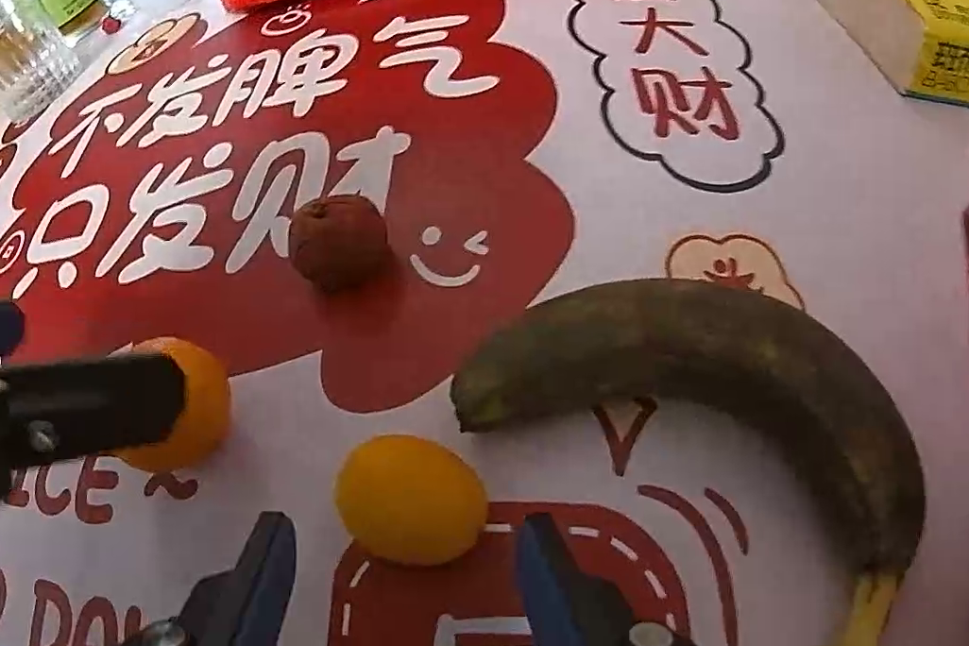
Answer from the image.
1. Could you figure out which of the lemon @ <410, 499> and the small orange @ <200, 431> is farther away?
the small orange
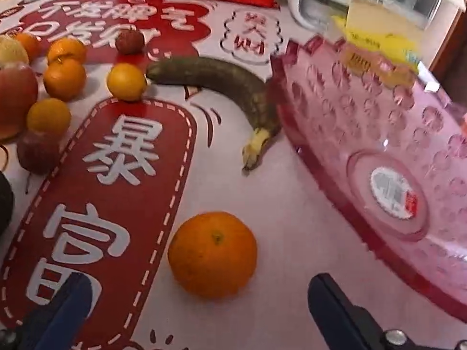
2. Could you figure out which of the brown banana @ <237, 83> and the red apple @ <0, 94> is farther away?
the brown banana
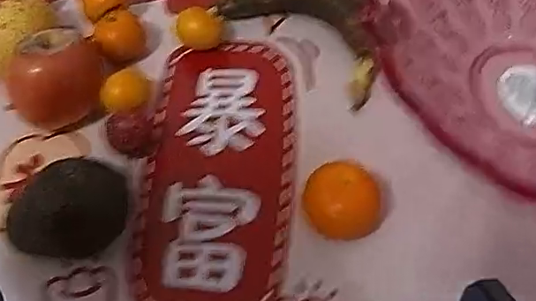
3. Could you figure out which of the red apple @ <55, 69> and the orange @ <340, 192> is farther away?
the red apple
